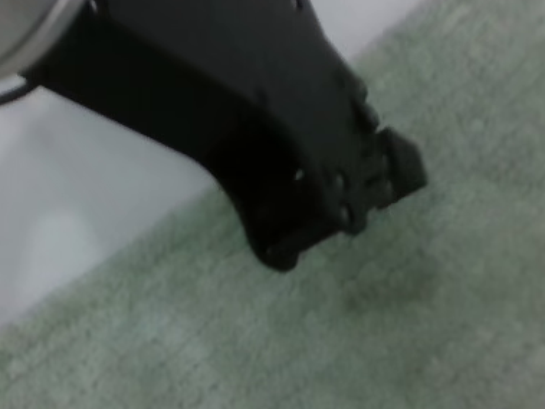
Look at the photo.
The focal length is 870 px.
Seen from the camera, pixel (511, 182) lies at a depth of 29.6 centimeters.
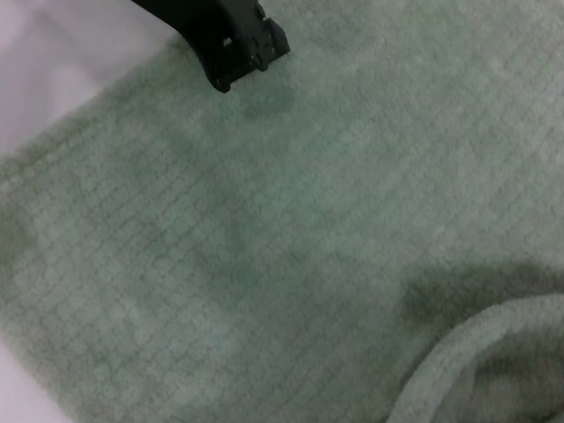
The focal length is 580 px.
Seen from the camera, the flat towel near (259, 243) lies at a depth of 31.6 centimeters.
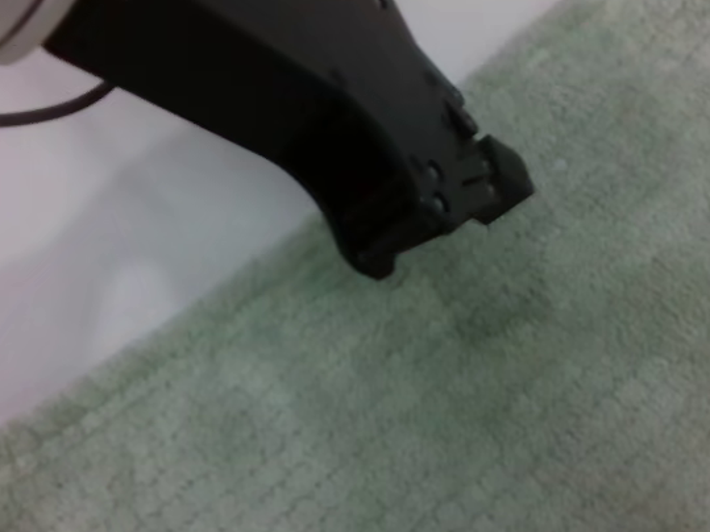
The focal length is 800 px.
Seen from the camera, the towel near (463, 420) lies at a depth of 23.5 centimeters.
